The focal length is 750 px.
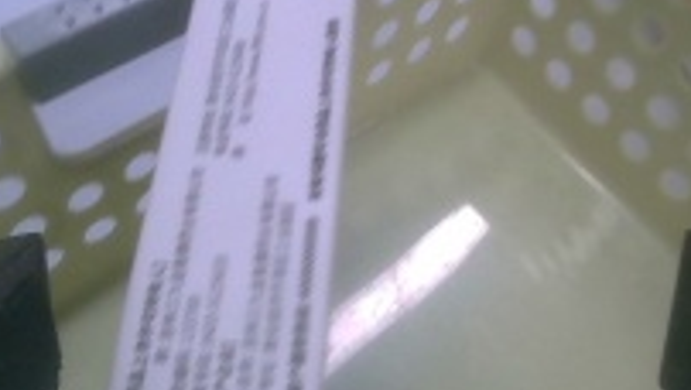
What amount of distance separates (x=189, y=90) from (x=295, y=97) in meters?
0.017

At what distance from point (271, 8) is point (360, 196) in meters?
0.097

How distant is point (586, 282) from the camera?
213 mm

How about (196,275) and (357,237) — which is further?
(357,237)

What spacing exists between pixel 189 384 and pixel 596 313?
14.5cm

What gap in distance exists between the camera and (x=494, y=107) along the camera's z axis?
0.783 feet

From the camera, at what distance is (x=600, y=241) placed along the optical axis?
0.220 meters

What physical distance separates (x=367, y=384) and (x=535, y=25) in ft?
0.369

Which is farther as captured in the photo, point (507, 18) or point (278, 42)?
point (507, 18)

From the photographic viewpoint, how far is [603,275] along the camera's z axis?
214 mm

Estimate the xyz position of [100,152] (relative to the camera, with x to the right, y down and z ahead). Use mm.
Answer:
(-55, -10, 163)

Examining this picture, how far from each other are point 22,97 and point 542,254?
0.145m

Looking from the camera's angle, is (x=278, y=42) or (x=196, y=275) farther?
(x=278, y=42)

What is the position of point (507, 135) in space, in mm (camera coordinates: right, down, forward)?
(49, -18, 234)

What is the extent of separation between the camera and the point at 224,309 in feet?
0.331

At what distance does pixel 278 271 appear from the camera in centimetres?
10.5

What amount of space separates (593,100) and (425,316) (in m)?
0.077

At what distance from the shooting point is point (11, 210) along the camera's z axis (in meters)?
0.155

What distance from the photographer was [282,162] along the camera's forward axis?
0.375 ft

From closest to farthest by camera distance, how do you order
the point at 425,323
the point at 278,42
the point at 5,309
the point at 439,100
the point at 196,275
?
1. the point at 5,309
2. the point at 196,275
3. the point at 278,42
4. the point at 425,323
5. the point at 439,100

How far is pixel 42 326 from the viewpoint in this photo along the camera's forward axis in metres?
0.087

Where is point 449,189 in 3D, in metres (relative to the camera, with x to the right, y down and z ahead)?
(0.030, -0.001, 0.223)

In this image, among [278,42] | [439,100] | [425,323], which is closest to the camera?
[278,42]
